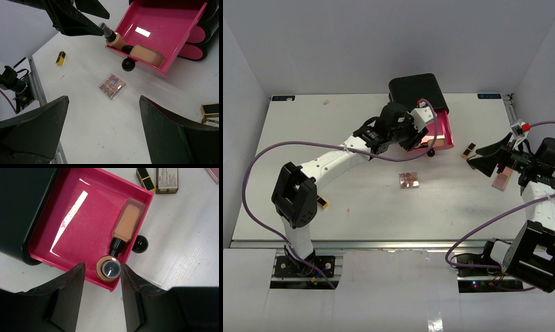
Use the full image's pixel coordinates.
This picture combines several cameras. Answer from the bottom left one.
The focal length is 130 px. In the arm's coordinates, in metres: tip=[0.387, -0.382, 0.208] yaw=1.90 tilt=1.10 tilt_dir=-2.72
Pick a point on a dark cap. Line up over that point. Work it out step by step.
Dark cap: pixel (108, 268)
Where the gripper would land: (106, 268)
Offset right in the image ≈ 0.003 m
Offset up in the image ≈ 0.000 m
Image right, in the arm's axes = (cos(yaw), sin(yaw)) = (cos(1.90), sin(1.90)) = (-0.323, 0.946)
Image up, in the arm's axes = (-sin(yaw), cos(yaw)) = (-0.946, -0.323)
Move = offset right * image right + offset up * image up = 0.003 * (-0.323, 0.946) + 0.000 * (-0.946, -0.323) = (-0.001, 0.003) m
Target = tip + move = (0.387, -0.382) + (-0.001, 0.003) = (0.386, -0.379) m
Length of the move = sqrt((-0.001)^2 + 0.003^2) = 0.003 m
Already lined up (within 0.02 m)? 0.003 < 0.02, so yes
